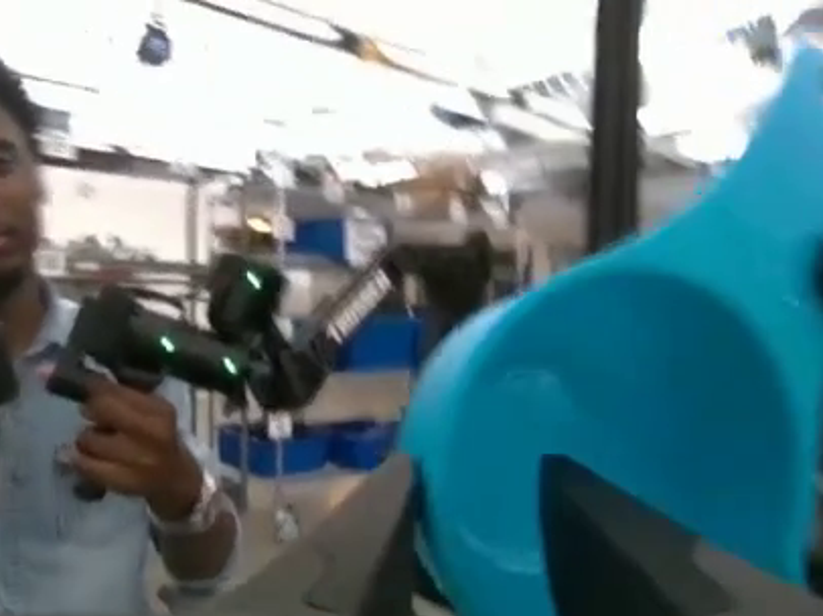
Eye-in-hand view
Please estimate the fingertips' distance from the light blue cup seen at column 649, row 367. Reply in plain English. Around 4.7 centimetres to the light blue cup seen at column 649, row 367.
